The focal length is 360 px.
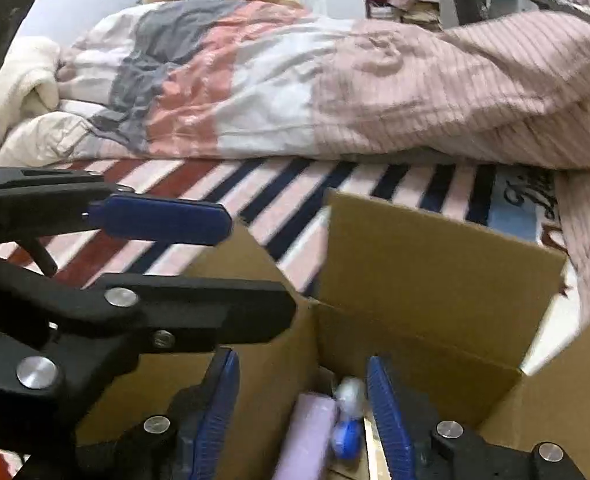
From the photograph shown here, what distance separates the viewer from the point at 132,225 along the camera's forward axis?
13.6cm

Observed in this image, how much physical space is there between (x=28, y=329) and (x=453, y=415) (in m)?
0.244

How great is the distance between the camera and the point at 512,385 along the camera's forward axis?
163 mm

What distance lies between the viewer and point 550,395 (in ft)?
0.393

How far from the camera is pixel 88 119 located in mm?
646

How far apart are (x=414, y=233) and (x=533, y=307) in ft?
0.239

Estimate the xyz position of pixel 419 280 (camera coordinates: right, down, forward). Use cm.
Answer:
(6.3, 2.0, 17.4)

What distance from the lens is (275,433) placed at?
20.4 cm

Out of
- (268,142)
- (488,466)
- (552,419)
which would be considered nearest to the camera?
(488,466)

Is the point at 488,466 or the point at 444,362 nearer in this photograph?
the point at 488,466

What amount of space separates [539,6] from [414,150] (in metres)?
1.334

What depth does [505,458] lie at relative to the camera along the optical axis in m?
0.062

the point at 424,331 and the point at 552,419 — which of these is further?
the point at 424,331

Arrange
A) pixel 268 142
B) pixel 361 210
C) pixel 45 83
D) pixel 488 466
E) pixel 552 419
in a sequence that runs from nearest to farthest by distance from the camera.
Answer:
1. pixel 488 466
2. pixel 552 419
3. pixel 361 210
4. pixel 268 142
5. pixel 45 83

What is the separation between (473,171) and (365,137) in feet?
0.584

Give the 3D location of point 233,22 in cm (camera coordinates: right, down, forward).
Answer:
(-12.5, -44.6, 62.7)

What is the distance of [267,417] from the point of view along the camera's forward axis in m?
0.192

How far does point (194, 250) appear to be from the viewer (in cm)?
40.8

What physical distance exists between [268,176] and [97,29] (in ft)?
2.022

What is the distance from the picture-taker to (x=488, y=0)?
5.638ft

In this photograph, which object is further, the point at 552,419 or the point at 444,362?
the point at 444,362

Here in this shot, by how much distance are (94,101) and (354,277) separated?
29.35 inches

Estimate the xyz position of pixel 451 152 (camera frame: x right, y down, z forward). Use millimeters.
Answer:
(222, -128, 465)
